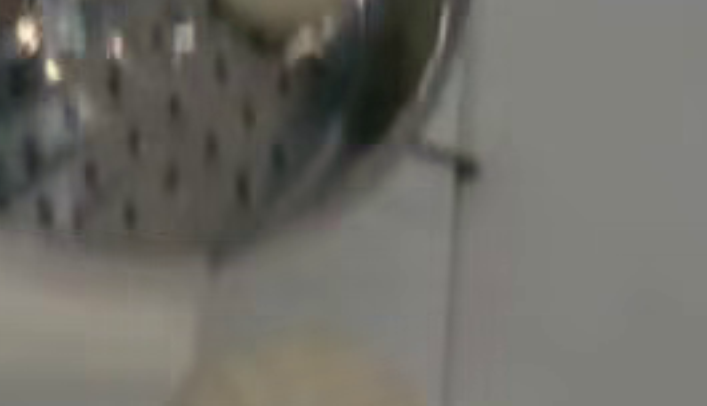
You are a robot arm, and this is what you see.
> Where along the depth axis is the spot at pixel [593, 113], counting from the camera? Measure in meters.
0.570 m.
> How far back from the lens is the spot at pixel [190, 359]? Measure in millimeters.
309 mm.
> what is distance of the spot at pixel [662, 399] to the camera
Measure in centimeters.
46.6 cm.
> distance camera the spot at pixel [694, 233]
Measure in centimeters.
48.1 cm.
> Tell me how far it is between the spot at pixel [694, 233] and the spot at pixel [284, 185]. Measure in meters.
0.229 m.
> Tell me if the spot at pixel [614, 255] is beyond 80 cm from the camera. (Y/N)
N.
